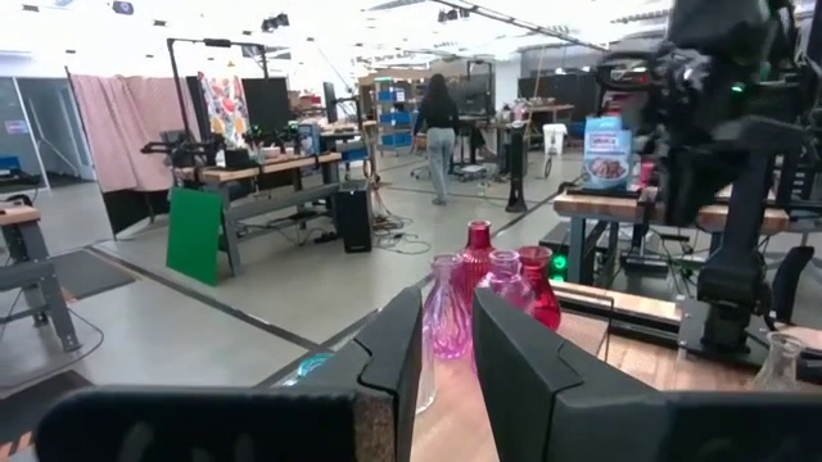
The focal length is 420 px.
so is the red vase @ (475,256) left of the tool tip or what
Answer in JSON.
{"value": false}

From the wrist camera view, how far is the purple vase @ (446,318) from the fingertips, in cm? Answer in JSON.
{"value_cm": 33.8}

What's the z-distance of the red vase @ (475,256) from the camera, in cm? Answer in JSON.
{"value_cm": 49.8}

